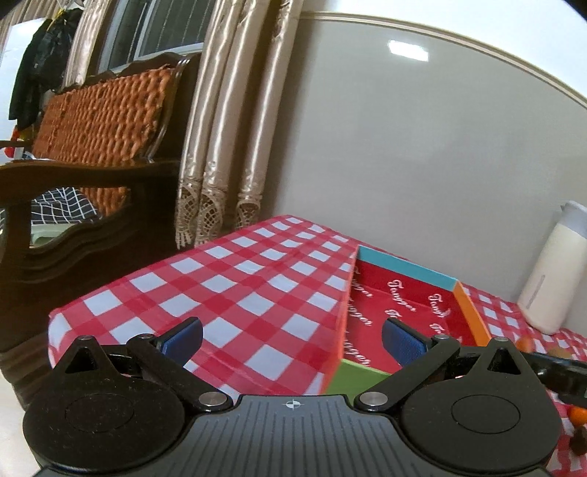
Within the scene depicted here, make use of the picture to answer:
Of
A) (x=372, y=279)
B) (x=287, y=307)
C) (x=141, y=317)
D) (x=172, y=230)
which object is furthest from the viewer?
(x=172, y=230)

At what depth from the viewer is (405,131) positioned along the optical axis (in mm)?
512

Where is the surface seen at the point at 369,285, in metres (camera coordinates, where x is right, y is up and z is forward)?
(0.109, -0.045, 0.379)

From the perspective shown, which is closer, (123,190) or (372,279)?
(372,279)

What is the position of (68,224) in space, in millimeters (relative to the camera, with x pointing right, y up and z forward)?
(-551, 70, 502)

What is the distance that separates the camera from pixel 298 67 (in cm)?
56.5

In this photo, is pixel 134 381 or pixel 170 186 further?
pixel 170 186

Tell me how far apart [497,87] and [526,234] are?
33.0cm

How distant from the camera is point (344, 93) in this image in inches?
21.37

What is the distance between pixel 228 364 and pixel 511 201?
60.6 centimetres

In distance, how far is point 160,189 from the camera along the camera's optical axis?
62.7 centimetres

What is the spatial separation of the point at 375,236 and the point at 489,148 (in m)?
0.336

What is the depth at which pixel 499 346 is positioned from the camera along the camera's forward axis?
0.245ft

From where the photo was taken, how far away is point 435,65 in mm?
435

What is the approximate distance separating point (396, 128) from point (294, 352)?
1.664ft

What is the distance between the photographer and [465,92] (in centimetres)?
42.5

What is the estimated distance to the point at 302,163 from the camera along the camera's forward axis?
0.632 m

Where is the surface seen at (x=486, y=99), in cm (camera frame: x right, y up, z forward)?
(41.4, 32.9, 40.7)

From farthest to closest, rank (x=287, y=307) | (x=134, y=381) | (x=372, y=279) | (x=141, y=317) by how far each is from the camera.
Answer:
(x=372, y=279) > (x=287, y=307) > (x=141, y=317) > (x=134, y=381)

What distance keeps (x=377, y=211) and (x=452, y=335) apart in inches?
13.74

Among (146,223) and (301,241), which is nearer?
(301,241)

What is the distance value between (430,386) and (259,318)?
0.735ft

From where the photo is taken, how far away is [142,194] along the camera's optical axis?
0.607 metres
